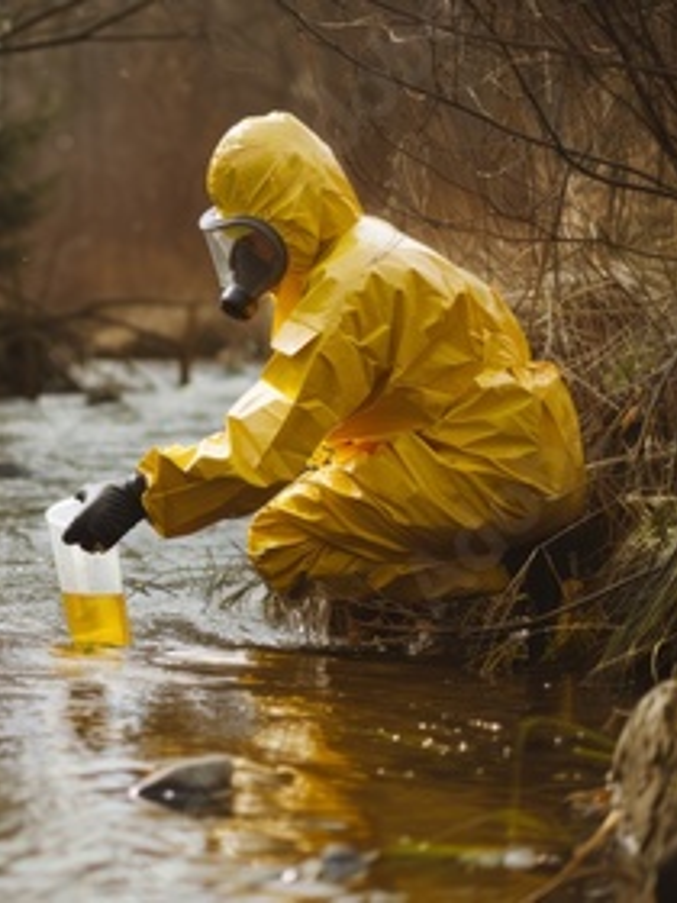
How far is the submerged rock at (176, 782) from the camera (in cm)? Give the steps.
Edge pixels: (131, 788), (233, 788)
True size ~ 18.1 cm
Size in pixels = 233 - 131 = 102 px
Focal length ~ 2440 px
Distance from the camera = focal length * true size / size in pixels = 2440 * 18.1 / 102 = 433.0 cm
